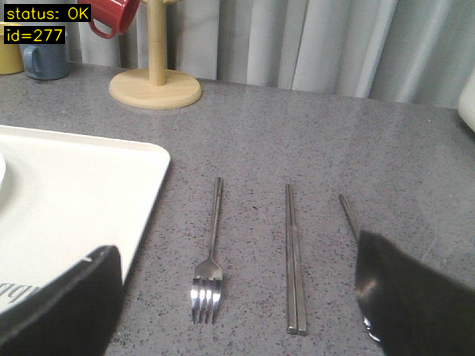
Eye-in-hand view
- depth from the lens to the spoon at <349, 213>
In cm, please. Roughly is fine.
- The estimated depth of the spoon at <349, 213> from the camera is 40 cm.
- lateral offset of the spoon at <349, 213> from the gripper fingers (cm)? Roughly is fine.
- The TCP must translate sideways to align with the spoon at <349, 213>, by 12 cm right.
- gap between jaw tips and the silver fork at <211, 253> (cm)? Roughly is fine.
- The Euclidean distance from the gripper fingertips to the silver fork at <211, 253> is 22 cm.
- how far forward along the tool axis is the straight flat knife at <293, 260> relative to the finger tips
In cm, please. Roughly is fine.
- In the pointing direction, the distance still to close between the jaws and the straight flat knife at <293, 260> is 19 cm.
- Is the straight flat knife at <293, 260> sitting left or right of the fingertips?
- Compared with the jaws, the straight flat knife at <293, 260> is off to the right.
